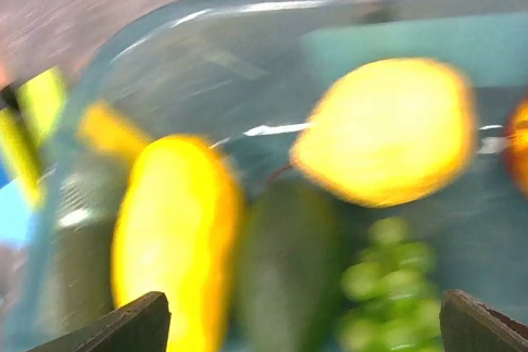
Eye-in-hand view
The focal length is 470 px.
- Starting from the centre of the picture, which direction leads away from the lemon, left or right?
- Left
- Suppose the image is mirrored so that its top and bottom trade places. Is the lemon then on the left or right side?
- Right
- If an object sitting exactly at the photo's centre swapped places with the long yellow fruit @ <176, 262>, which way would that object move, left or right?
- Left
- If you walked around to the far side and faced the camera, would the dark green fruit @ <285, 278> be on your left or right relative to the long yellow fruit @ <176, 262>?
- Left
- Which has less clearance from the photo's bottom edge, the dark green fruit @ <285, 278> or the lemon?
- The dark green fruit
